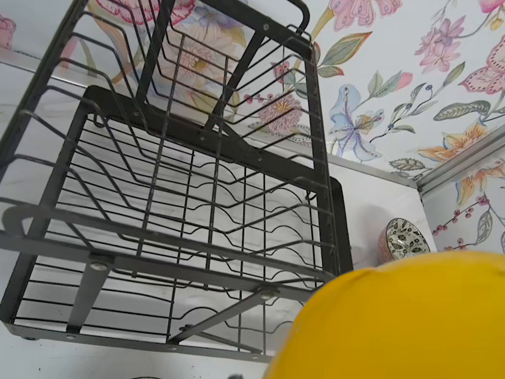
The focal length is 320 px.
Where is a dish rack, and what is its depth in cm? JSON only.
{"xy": [134, 266], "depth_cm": 16.8}
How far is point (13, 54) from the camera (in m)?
0.457
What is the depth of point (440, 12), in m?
0.486
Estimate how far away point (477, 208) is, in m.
0.746
